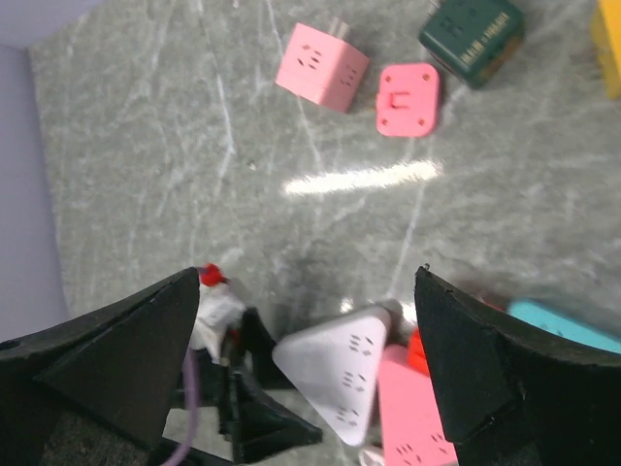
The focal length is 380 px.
[INFO] sensor-to-dark green cube-shaped socket at (471, 36) distance: 28.3cm.
[INFO] the pink plug at (322, 70) width across: 7.6cm.
[INFO] the pink plug at (322, 70) distance from viewpoint: 34.4cm.
